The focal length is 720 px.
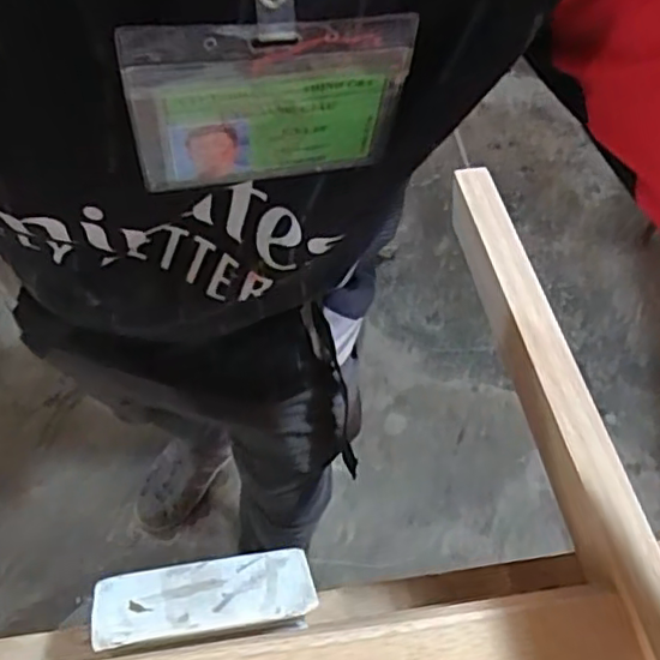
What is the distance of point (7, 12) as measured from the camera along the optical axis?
0.245 metres

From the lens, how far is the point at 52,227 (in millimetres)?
366

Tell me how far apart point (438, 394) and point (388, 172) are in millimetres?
1209

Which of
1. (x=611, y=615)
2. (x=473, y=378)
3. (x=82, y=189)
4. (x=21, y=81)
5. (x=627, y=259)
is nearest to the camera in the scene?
(x=21, y=81)

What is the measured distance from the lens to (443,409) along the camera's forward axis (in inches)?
58.09

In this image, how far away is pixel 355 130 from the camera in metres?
0.294

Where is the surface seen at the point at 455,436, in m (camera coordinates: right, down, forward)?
(0.252, 0.213, 1.449)

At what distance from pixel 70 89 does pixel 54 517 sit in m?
1.193

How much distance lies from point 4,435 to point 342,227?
4.153 ft

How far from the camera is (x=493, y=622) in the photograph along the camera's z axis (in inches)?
16.06

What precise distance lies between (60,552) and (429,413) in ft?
2.410

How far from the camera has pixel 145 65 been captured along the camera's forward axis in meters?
0.241

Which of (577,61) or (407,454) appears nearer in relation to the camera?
(577,61)

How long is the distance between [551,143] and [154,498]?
4.388ft

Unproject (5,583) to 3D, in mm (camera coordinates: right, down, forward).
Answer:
(-557, 436, 1253)

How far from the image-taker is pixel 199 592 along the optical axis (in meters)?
0.405

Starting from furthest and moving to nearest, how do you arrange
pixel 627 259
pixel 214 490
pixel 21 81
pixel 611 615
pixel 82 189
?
pixel 627 259, pixel 214 490, pixel 611 615, pixel 82 189, pixel 21 81

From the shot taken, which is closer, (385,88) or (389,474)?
(385,88)

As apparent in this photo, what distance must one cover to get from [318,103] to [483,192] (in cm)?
35.5

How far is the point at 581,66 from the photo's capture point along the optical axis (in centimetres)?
27.6

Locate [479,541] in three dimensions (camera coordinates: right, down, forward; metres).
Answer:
(0.278, 0.393, 1.341)

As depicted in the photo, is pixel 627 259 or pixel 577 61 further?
pixel 627 259

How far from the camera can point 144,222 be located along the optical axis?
1.198ft
